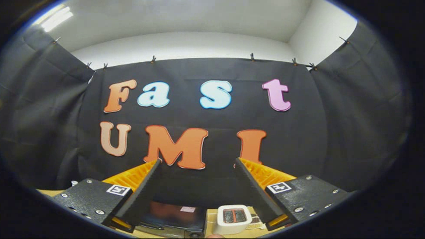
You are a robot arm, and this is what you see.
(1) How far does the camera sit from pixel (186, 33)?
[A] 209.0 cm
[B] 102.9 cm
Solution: A
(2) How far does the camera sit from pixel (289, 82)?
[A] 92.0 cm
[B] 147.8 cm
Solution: A
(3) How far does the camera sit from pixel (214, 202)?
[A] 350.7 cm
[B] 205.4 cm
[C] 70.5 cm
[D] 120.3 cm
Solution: C
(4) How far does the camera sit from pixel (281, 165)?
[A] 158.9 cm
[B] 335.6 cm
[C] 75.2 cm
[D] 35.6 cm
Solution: C
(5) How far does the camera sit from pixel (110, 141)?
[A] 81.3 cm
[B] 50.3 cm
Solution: A
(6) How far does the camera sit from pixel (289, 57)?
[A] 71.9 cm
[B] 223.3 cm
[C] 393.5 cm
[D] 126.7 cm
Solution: B
